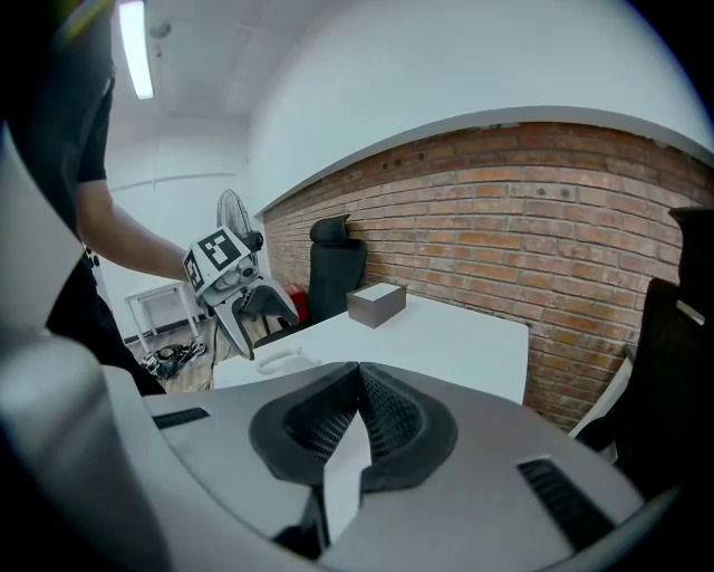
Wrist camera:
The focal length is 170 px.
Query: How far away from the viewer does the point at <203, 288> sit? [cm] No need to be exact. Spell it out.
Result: nineteen centimetres
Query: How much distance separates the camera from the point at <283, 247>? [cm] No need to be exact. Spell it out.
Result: one hundred ninety-seven centimetres
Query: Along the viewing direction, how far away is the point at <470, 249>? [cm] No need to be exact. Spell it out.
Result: fifty-eight centimetres
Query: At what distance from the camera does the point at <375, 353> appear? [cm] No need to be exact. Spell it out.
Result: forty-three centimetres
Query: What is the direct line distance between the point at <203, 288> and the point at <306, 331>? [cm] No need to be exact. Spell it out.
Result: forty-one centimetres
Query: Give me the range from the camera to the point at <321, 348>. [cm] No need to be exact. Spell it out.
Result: forty-seven centimetres
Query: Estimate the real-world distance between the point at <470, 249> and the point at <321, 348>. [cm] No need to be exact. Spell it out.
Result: sixty-four centimetres
